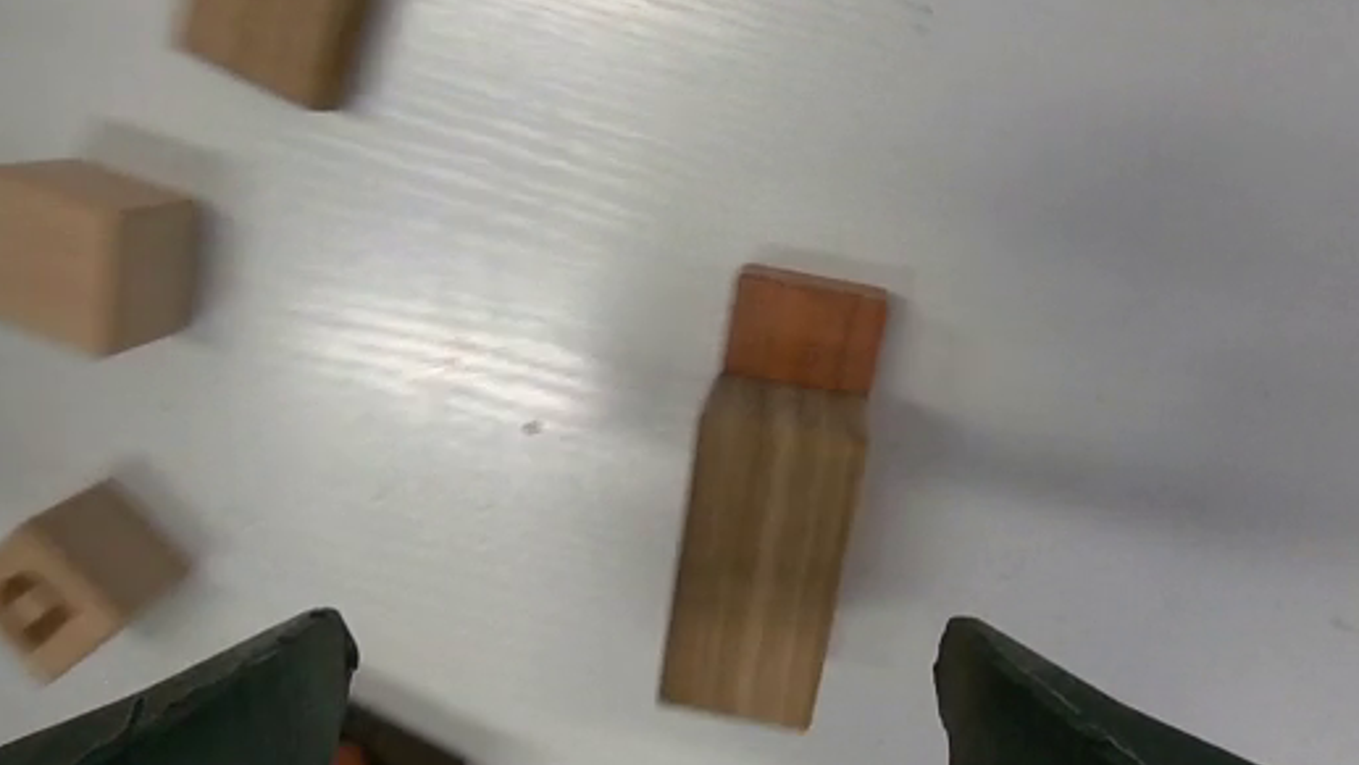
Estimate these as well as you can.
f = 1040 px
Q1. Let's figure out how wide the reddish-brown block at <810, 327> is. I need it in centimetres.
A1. approx. 2.1 centimetres

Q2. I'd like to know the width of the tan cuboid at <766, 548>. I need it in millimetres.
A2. approx. 29 millimetres

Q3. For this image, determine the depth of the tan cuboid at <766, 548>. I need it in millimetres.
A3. approx. 183 millimetres

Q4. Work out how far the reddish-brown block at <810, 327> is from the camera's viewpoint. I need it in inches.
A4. approx. 7.8 inches

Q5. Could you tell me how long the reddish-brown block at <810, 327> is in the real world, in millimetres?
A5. approx. 30 millimetres

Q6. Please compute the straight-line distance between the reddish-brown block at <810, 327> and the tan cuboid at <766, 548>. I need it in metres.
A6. approx. 0.045 metres

